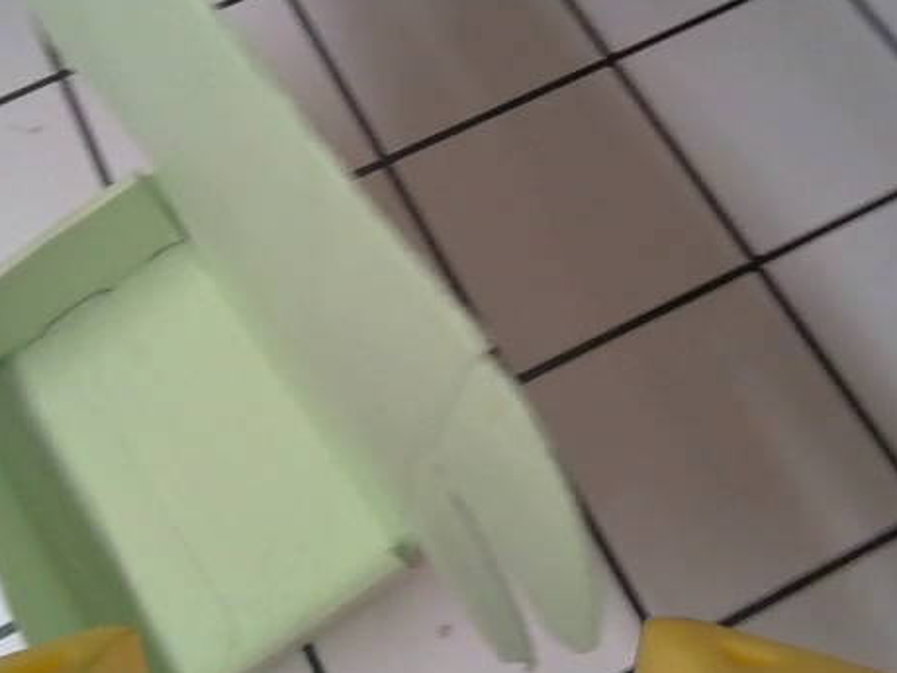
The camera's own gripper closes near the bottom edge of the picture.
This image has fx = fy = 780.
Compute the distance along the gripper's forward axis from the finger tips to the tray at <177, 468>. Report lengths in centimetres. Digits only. 15.6
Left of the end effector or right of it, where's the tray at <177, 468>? left
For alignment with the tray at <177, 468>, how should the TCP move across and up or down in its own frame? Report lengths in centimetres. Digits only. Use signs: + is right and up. [-6.9, -7.4]
